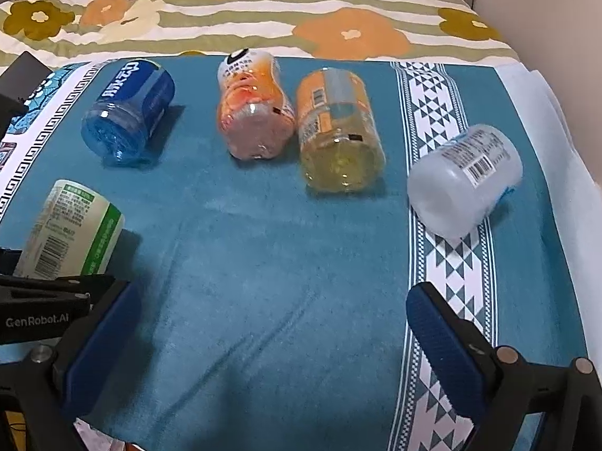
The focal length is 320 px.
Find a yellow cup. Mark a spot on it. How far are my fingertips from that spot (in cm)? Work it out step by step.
Where the fingertips would meet: at (273, 283), depth ≈ 12.9 cm
Yellow cup: at (338, 130), depth ≈ 20.0 cm
Ahead = object depth − fingertip depth = 20.0 − 12.9 = 7.1 cm
Right of the fingertips ≈ 4.2 cm
Down from the fingertips ≈ -7.7 cm
Straight-line distance = √(ahead² + right² + down²) = √(7.1² + 4.2² + (-7.7)²) = 11.3 cm
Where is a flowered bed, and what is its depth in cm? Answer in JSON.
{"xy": [248, 8], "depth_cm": 81.5}
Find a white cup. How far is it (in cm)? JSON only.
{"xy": [466, 180], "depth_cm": 16.9}
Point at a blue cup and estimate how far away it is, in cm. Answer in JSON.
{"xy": [127, 116], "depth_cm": 24.1}
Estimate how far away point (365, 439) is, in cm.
14.3
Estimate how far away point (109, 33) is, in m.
0.867
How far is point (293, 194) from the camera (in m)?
0.244
